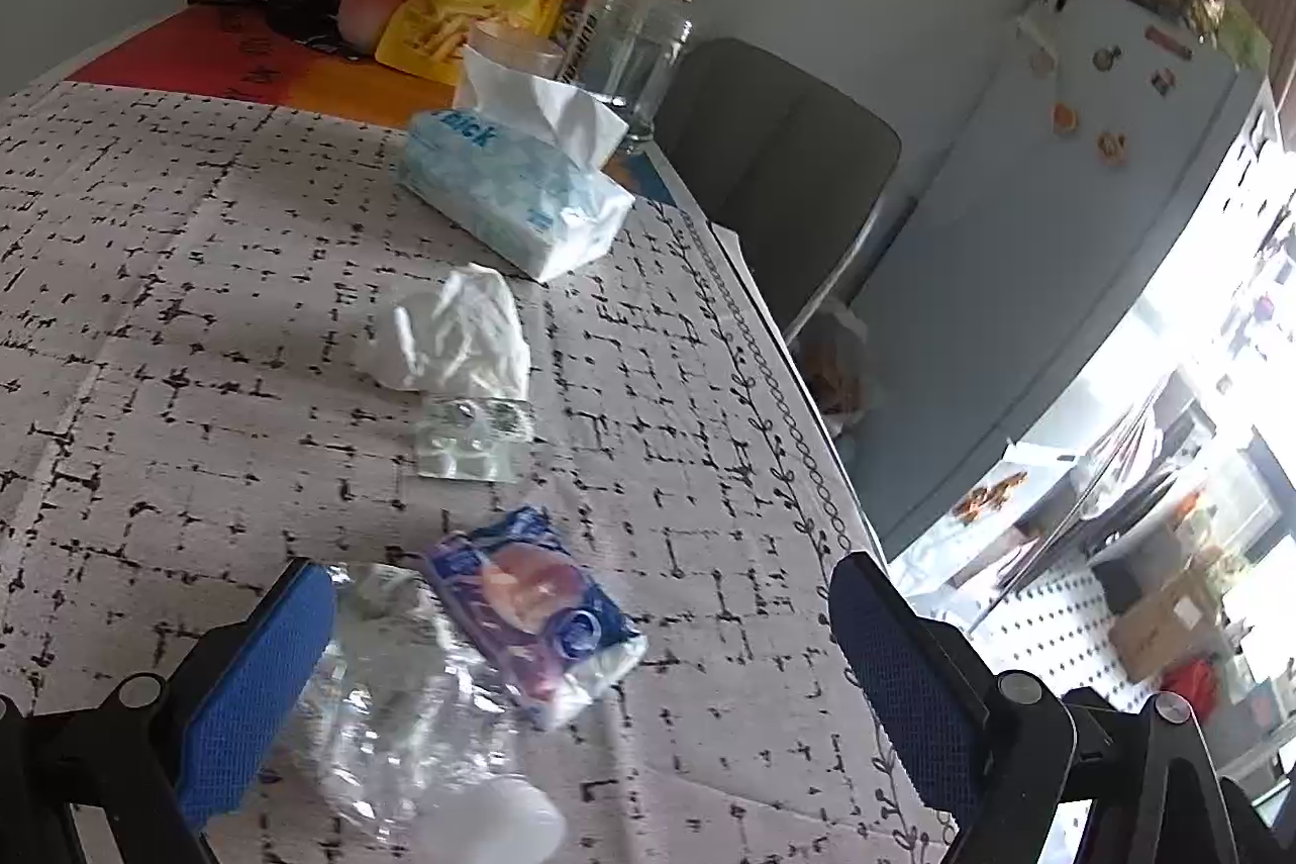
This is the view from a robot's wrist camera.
Starting from the middle of the photo, should the arm slide left or right to avoid the white tissue at x=453, y=340? Answer: Right
If this photo were rotated 180 degrees, would the white tissue at x=453, y=340 end up right of centre? Answer: Yes
